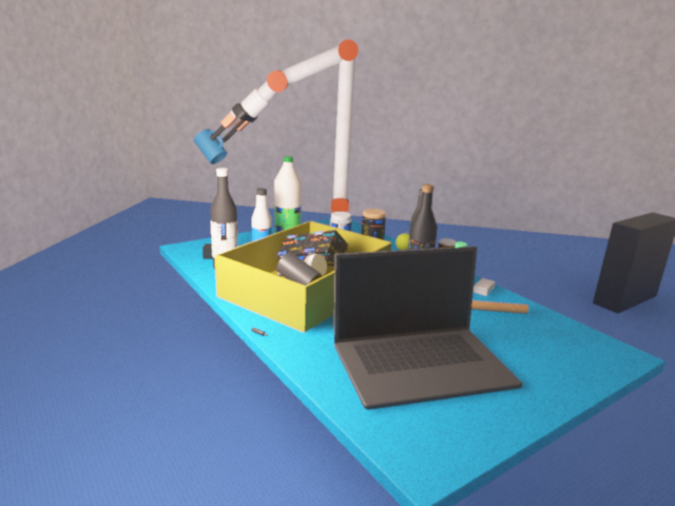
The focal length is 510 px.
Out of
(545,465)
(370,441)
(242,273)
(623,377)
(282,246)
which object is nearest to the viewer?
(370,441)

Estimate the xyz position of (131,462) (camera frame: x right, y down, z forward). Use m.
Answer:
(-0.721, 0.732, 1.770)

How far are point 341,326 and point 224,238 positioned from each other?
52.6 cm

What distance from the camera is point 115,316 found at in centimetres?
272.1

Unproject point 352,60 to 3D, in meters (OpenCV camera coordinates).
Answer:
(0.049, -0.623, 1.638)

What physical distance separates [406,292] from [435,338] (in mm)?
131

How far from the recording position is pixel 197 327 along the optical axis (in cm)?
265.6

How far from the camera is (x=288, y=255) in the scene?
4.333 ft

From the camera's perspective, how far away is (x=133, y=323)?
266.7cm

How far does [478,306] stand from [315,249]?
46.4 centimetres

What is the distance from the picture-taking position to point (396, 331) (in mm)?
1172

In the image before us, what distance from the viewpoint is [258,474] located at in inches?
68.58

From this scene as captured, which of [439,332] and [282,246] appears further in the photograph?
[282,246]

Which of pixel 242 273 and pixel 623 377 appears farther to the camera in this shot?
pixel 242 273

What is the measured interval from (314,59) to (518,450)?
128.7cm

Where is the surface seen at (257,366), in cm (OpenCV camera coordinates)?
(-36.9, 52.6, 234.8)

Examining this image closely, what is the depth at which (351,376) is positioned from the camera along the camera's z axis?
1021 mm

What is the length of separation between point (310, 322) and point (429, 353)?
0.289 meters

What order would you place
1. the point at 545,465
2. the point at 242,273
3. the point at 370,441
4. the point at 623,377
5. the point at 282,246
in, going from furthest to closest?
the point at 545,465, the point at 282,246, the point at 242,273, the point at 623,377, the point at 370,441

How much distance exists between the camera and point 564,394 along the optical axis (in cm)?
101.7

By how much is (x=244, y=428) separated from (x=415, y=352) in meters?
1.093

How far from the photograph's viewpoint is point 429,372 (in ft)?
3.435
